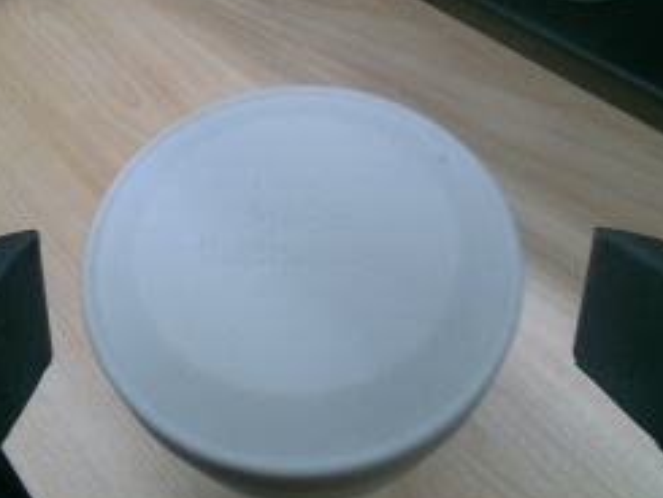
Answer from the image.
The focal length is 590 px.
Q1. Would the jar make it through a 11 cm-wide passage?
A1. Yep.

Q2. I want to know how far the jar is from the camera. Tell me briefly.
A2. Estimated at 7.1 cm.

